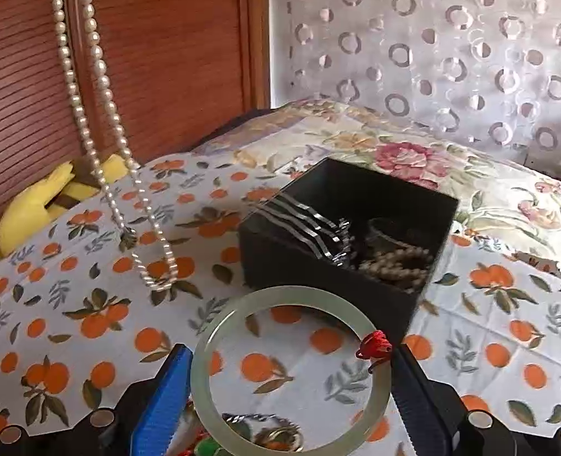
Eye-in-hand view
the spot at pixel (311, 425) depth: 168 mm
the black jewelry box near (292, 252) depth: 207 mm
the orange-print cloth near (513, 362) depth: 185 mm
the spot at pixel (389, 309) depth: 183 mm
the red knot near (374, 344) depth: 111 mm
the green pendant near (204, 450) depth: 153 mm
